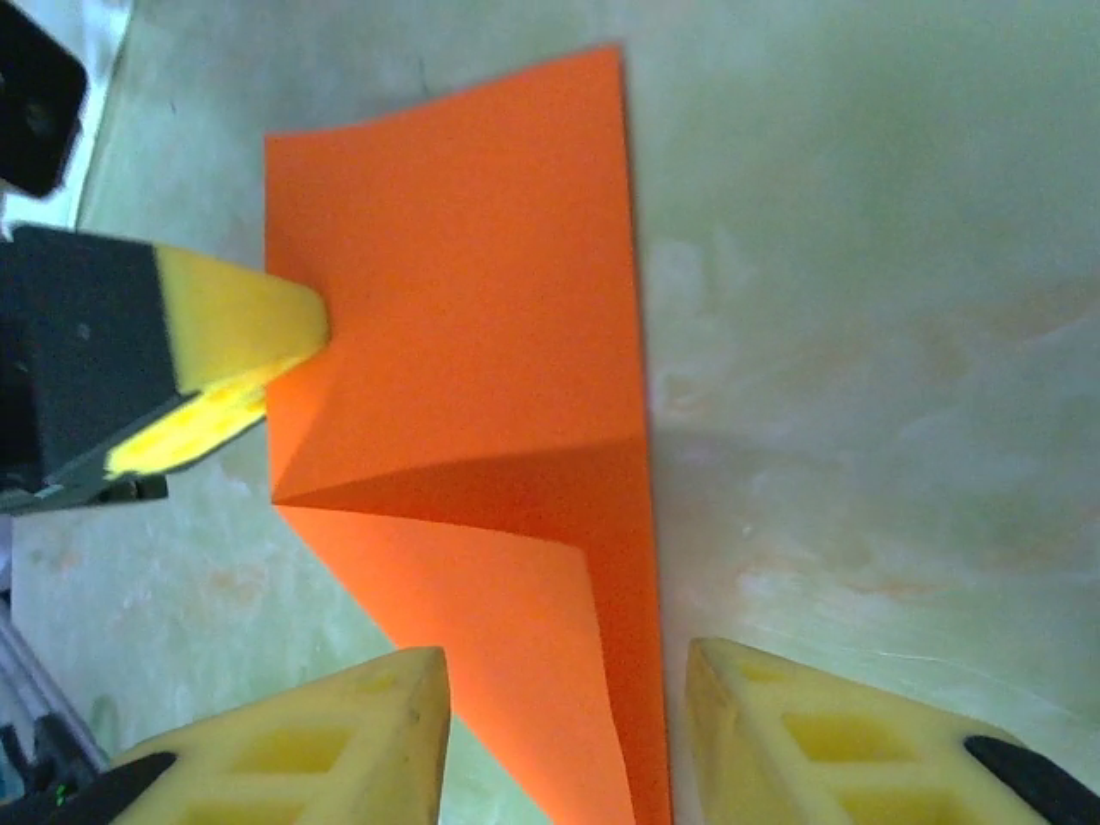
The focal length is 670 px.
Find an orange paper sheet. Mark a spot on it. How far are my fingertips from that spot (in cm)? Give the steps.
Where the fingertips would meet: at (567, 675), depth ≈ 9.3 cm
Orange paper sheet: at (459, 464), depth ≈ 16.5 cm
Ahead = object depth − fingertip depth = 16.5 − 9.3 = 7.2 cm
Right of the fingertips ≈ -2.5 cm
Down from the fingertips ≈ -2.4 cm
Total distance = √(ahead² + right² + down²) = √(7.2² + (-2.5)² + (-2.4)²) = 8.0 cm
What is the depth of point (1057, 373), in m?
0.100
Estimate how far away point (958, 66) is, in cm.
10.8
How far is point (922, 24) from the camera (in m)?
0.111
